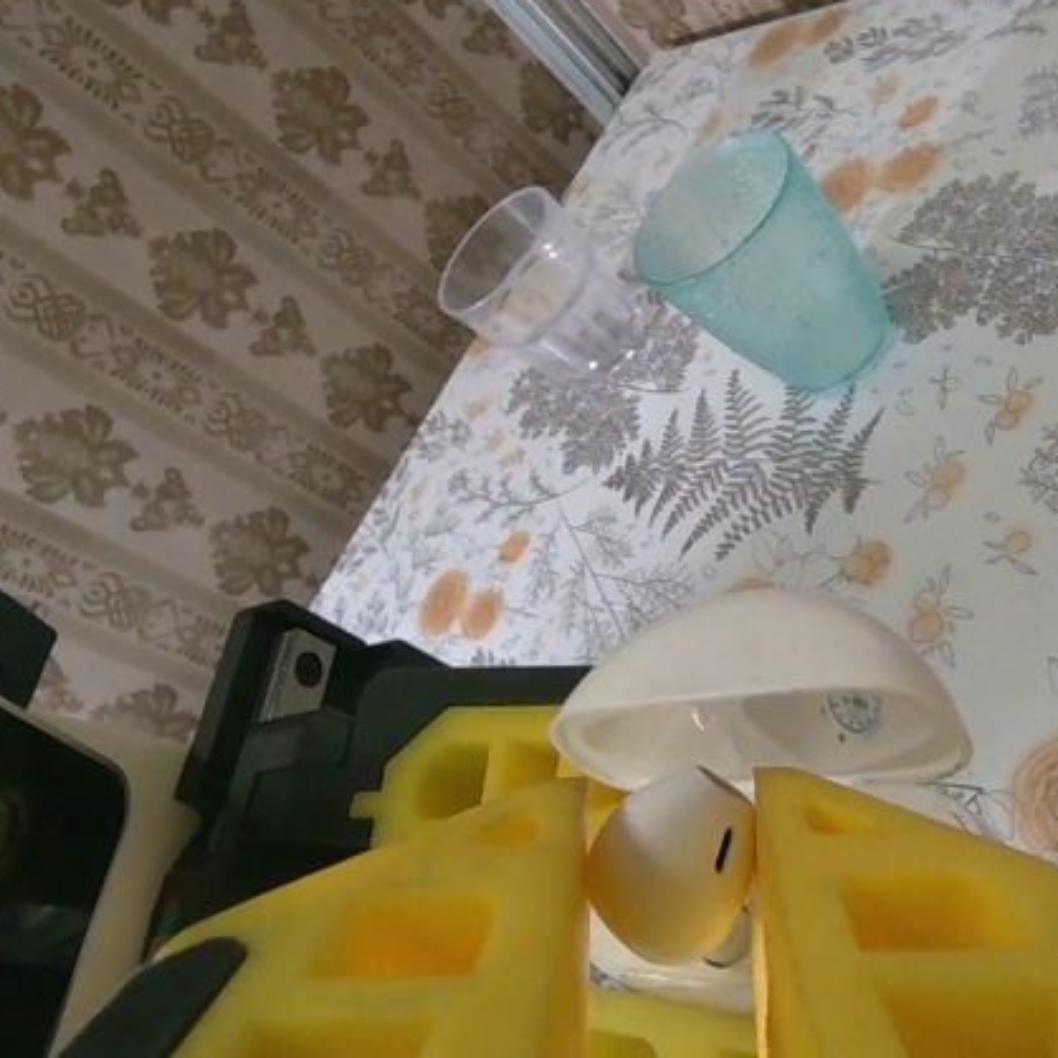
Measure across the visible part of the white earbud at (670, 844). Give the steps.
Physical size ≈ 1.5 cm
Edge pixels: (670, 773), (670, 963)
Apparent size = 963 − 773 = 190 px
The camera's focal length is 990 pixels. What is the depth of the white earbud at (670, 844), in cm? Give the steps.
Distance from the camera = focal length × physical size ÷ apparent size = 990 × 1.5 ÷ 190 = 7.8 cm
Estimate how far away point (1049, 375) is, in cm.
36.4
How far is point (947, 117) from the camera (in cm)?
48.2
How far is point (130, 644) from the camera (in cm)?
66.3
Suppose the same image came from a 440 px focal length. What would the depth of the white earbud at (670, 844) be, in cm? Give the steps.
Distance from the camera = focal length × physical size ÷ apparent size = 440 × 1.5 ÷ 190 = 3.5 cm
